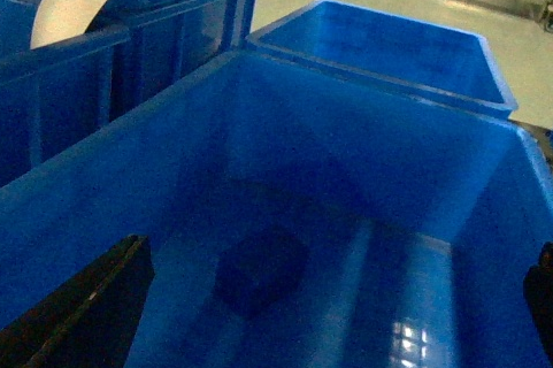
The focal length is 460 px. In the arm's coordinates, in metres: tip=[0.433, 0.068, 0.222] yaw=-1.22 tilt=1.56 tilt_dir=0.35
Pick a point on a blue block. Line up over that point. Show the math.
Blue block: pixel (261, 270)
Spot straight below the gripper: below the picture
Offset right in the picture ≈ -0.010 m
Offset up in the picture ≈ 0.191 m
Picture right, in the arm's axes = (cos(yaw), sin(yaw)) = (cos(-1.22), sin(-1.22)) = (0.344, -0.939)
Picture up, in the arm's axes = (-sin(yaw), cos(yaw)) = (0.939, 0.344)
Move = offset right × picture right + offset up × picture up = -0.010 × (0.344, -0.939) + 0.191 × (0.939, 0.344) = (0.176, 0.075) m
New position = tip + move = (0.433, 0.068) + (0.176, 0.075) = (0.609, 0.143) m
Distance to move = √(0.176² + 0.075²) = 0.191 m
Lined up already (within 0.02 m)? 0.191 ≥ 0.02, so no
